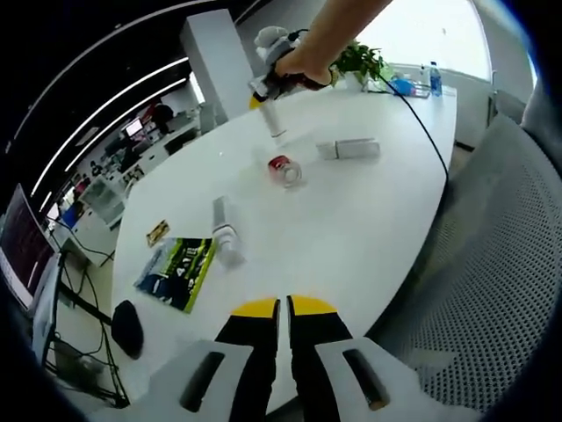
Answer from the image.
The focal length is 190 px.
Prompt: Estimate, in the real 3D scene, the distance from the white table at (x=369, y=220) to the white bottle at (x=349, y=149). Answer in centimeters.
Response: 16.0 centimeters

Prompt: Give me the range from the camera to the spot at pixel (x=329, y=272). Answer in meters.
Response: 0.181 meters

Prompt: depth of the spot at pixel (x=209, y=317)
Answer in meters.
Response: 0.173 meters

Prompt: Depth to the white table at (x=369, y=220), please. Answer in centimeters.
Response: 21.2 centimeters

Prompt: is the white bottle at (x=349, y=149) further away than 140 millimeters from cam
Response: yes

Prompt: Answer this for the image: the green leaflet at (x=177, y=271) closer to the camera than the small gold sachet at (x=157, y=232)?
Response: yes

